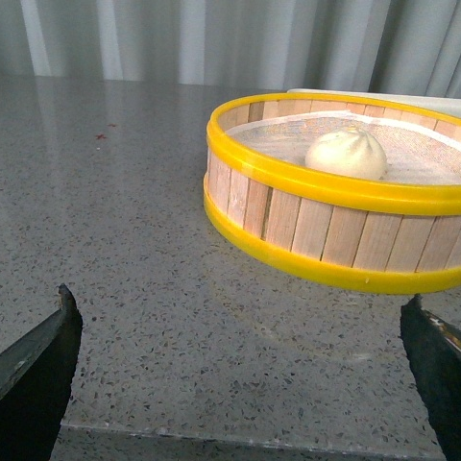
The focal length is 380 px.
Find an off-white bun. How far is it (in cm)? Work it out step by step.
Position in the image: (350, 151)
Edges: (312, 144), (386, 158)
Size in the image = √((386 − 312)² + (158 − 144)²) = 75 px
Physical size ≈ 5.3 cm
Distance = focal length × physical size / size in the image = 380 × 5.3 / 75 = 26.9 cm
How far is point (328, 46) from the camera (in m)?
0.701
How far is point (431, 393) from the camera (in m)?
0.087
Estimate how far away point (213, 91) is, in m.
0.714
